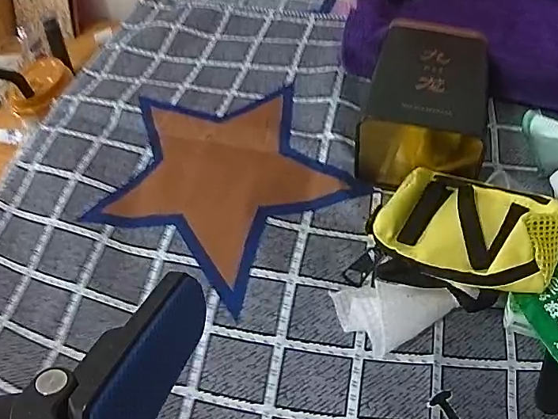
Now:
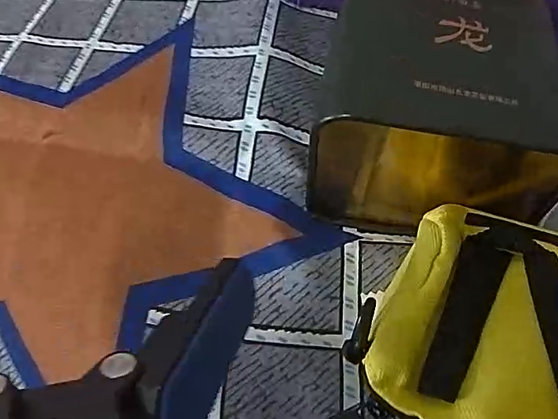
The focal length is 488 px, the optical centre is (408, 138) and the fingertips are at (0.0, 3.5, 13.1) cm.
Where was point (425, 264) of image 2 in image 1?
[407, 189]
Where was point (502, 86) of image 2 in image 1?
[445, 106]
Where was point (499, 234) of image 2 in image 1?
[449, 181]
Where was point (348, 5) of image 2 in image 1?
[377, 72]
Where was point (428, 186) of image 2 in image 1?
[416, 161]
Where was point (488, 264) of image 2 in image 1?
[440, 192]
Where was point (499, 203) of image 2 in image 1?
[454, 171]
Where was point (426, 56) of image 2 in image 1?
[410, 93]
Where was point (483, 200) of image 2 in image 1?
[445, 169]
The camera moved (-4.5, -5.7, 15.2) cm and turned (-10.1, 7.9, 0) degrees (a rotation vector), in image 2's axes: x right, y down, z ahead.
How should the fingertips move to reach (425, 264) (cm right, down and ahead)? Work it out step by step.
Same point in image 1: (407, 189)
Lens distortion: small
Without the rotation = (407, 189) rotated by (10.1, -7.9, 0) degrees = (339, 103)
Parallax in y = 103 - 264 = -161 px
Pixels from centre = 103 - 138 = -35 px
Depth = (focal length × move down - pixels from centre × move ahead) / parallax = (488 × (-5.7) - (-35) × 15.2) / (-161) = (-2781.6 - (-532)) / (-161) = -2249.6 / (-161) = 14.0 cm
Right of the camera = (x - centre x) × depth / focal length = (425 - 408) × 14.0 / 488 = 0.5 cm
Down from the camera = (y - centre y) × depth / focal length = (264 - 138) × 14.0 / 488 = 3.6 cm
From the fingertips = (right, down, depth) - fingertips = (0.5, 3.6, 14.0) - (0.0, 3.5, 13.1) = (0.5, 0.1, 0.9) cm
Between the fingers? maybe
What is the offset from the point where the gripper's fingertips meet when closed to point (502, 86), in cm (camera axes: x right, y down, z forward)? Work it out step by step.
Same point in image 1: (445, 106)
Lens distortion: small
Without the rotation = (445, 106) rotated by (10.1, -7.9, 0) degrees = (378, 18)
Parallax in x = 378 - 502 = -124 px
Pixels from centre = 378 - 408 = -30 px
Depth = (focal length × move right - pixels from centre × move ahead) / parallax = (488 × (-4.5) - (-30) × 15.2) / (-124) = (-2196 - (-456)) / (-124) = -1740 / (-124) = 14.0 cm
Right of the camera = (x - centre x) × depth / focal length = (502 - 408) × 14.0 / 488 = 2.7 cm
Down from the camera = (y - centre y) × depth / focal length = (86 - 138) × 14.0 / 488 = -1.5 cm
From the fingertips = (right, down, depth) - fingertips = (2.7, -1.5, 14.0) - (0.0, 3.5, 13.1) = (2.7, -5.0, 0.9) cm
Between the fingers? no
